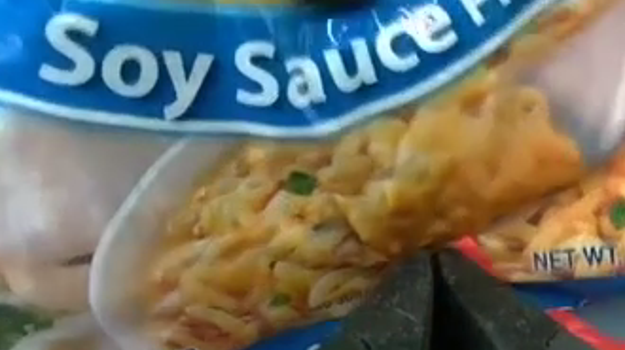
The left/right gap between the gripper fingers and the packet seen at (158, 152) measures 1.7 in to the left.
